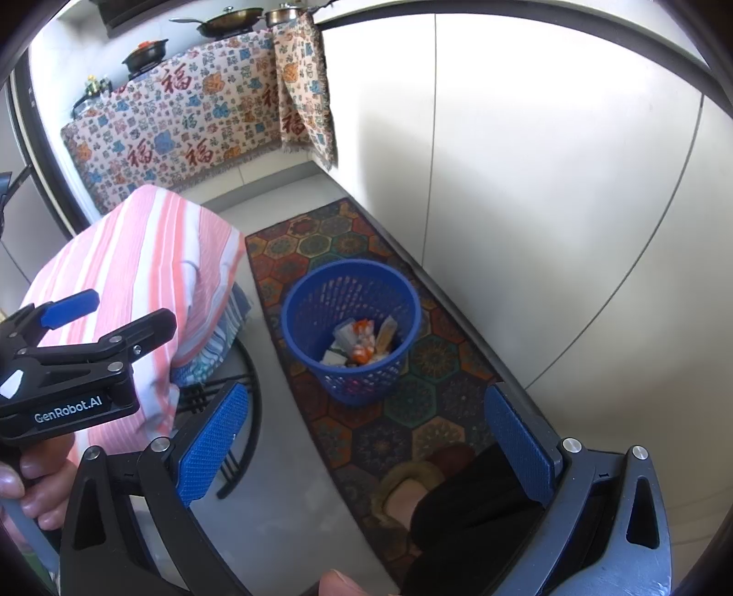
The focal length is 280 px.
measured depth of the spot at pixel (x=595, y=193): 0.232 meters
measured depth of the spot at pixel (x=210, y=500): 0.495 meters
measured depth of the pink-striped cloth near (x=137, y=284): 0.281 meters
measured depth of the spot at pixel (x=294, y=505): 0.500 meters
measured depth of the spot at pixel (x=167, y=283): 0.280 meters
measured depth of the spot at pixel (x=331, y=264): 0.570 meters
